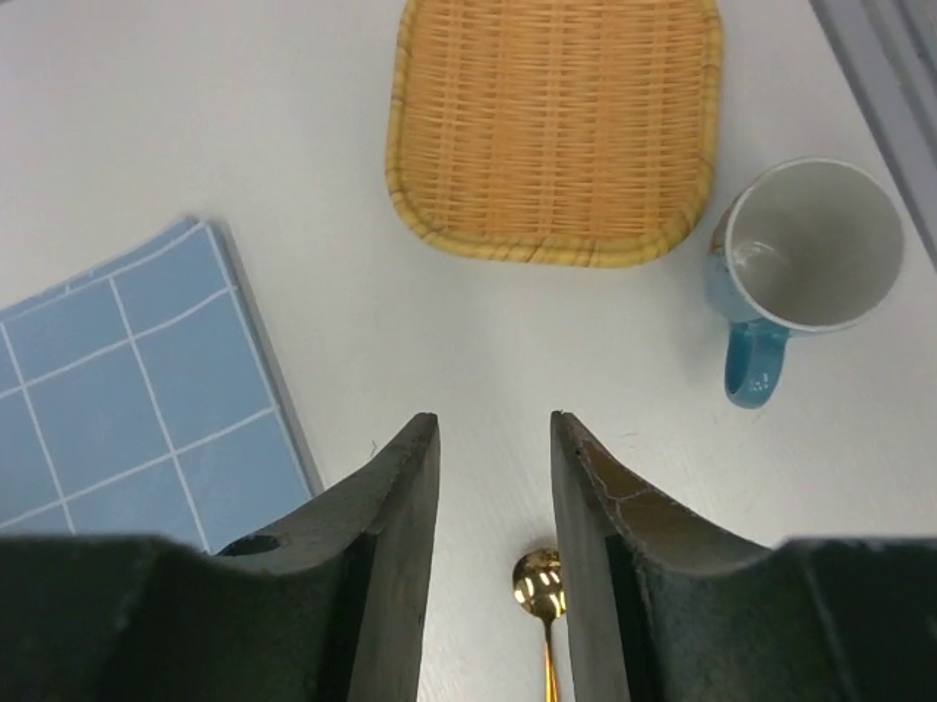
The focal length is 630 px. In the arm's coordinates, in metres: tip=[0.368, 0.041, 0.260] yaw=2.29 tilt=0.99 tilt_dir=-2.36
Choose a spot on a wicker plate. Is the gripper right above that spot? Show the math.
Wicker plate: at (551, 146)
Where the gripper would land: (533, 417)
Offset right in the image ≈ 0.013 m
Offset up in the image ≈ 0.171 m
Image right, in the arm's axes = (cos(yaw), sin(yaw)) = (cos(2.29), sin(2.29)) = (-0.659, 0.752)
Image up, in the arm's axes = (-sin(yaw), cos(yaw)) = (-0.752, -0.659)
Move = offset right × image right + offset up × image up = 0.013 × (-0.659, 0.752) + 0.171 × (-0.752, -0.659) = (-0.137, -0.103) m
New position = tip + move = (0.368, 0.041) + (-0.137, -0.103) = (0.231, -0.062) m
Length of the move = √((-0.137)² + (-0.103)²) = 0.171 m
Lined up (within 0.02 m)? 0.171 ≥ 0.02, so no
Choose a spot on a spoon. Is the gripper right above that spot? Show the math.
Spoon: at (539, 569)
Where the gripper would land: (533, 417)
Offset right in the image ≈ 0.004 m
Offset up in the image ≈ -0.091 m
Image right, in the arm's axes = (cos(yaw), sin(yaw)) = (cos(2.29), sin(2.29)) = (-0.659, 0.752)
Image up, in the arm's axes = (-sin(yaw), cos(yaw)) = (-0.752, -0.659)
Move = offset right × image right + offset up × image up = 0.004 × (-0.659, 0.752) + (-0.091) × (-0.752, -0.659) = (0.066, 0.063) m
New position = tip + move = (0.368, 0.041) + (0.066, 0.063) = (0.434, 0.104) m
Length of the move = √(0.066² + 0.063²) = 0.091 m
Lined up (within 0.02 m)? 0.091 ≥ 0.02, so no
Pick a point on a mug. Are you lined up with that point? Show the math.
Mug: at (805, 247)
Where the gripper would land: (533, 417)
Offset right in the image ≈ 0.160 m
Offset up in the image ≈ 0.098 m
Image right, in the arm's axes = (cos(yaw), sin(yaw)) = (cos(2.29), sin(2.29)) = (-0.659, 0.752)
Image up, in the arm's axes = (-sin(yaw), cos(yaw)) = (-0.752, -0.659)
Move = offset right × image right + offset up × image up = 0.160 × (-0.659, 0.752) + 0.098 × (-0.752, -0.659) = (-0.179, 0.056) m
New position = tip + move = (0.368, 0.041) + (-0.179, 0.056) = (0.189, 0.097) m
Length of the move = √((-0.179)² + 0.056²) = 0.188 m
Lined up (within 0.02 m)? 0.188 ≥ 0.02, so no
